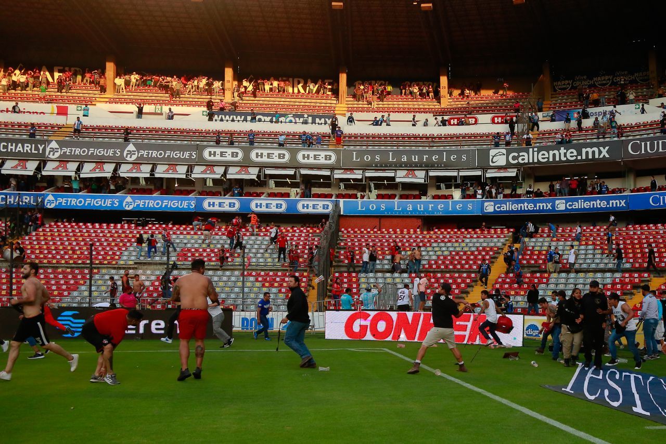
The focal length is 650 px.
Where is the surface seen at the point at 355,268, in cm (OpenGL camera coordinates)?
(114, -235, -3281)

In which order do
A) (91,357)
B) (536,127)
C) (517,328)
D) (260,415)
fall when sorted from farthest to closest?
(536,127)
(517,328)
(91,357)
(260,415)

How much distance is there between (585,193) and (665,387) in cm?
3098

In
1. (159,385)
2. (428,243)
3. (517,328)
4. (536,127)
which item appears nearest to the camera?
(159,385)

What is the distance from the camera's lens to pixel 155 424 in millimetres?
6965

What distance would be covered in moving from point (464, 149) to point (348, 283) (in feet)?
46.6

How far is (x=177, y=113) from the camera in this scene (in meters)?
48.5

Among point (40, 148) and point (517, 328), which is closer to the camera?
point (517, 328)

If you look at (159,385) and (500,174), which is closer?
(159,385)

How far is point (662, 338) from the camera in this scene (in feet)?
55.6

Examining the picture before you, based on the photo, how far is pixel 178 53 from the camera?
51.7 meters

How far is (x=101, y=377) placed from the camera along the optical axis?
9891 millimetres

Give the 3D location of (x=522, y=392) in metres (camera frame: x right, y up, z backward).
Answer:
(2.78, -2.50, -9.59)

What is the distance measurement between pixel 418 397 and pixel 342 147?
34.0 m

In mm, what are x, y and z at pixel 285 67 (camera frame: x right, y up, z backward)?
(-3853, 12506, -52875)

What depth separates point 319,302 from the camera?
24969mm

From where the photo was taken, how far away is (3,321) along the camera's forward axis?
1758cm

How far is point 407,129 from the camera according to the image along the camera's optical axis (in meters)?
44.9

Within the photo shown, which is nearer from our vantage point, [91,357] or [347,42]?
[91,357]

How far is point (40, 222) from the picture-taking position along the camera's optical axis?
37469 mm

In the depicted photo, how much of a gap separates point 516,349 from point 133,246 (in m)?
22.3

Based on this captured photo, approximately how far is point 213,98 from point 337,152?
14492mm

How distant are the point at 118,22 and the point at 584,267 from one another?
35.2 metres
